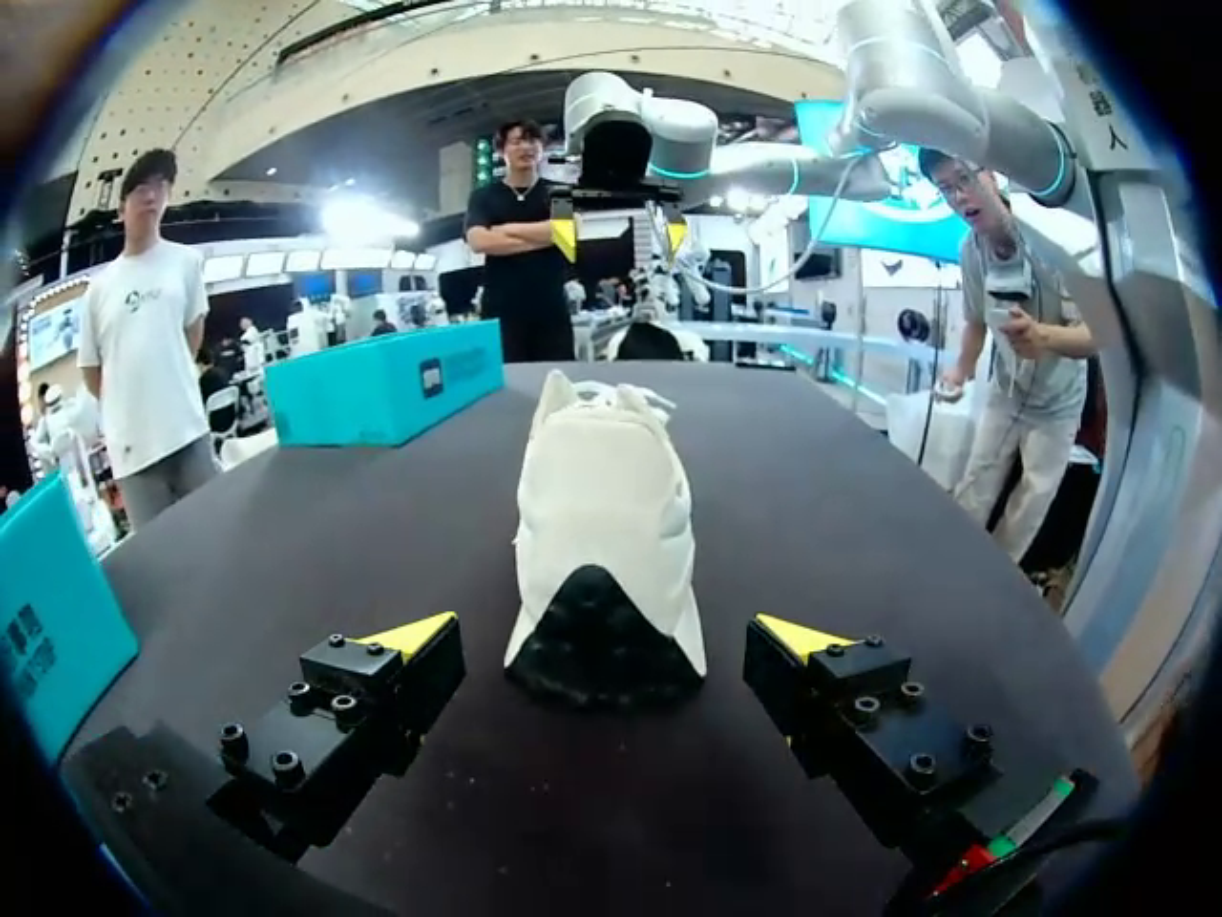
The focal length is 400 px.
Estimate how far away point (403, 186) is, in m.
4.233
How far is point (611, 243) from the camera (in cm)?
427.5
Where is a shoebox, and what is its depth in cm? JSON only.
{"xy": [379, 390], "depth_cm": 45.1}
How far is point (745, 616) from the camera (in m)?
0.203
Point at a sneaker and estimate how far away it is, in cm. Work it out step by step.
Position in the image: (608, 639)
Endpoints: (518, 535), (693, 549)
Apparent size = √((693 − 518)² + (549 − 535)²) = 176 px
Actual size ≈ 6.4 cm
Distance = focal length × actual size ÷ apparent size = 400 × 6.4 ÷ 176 = 14.5 cm
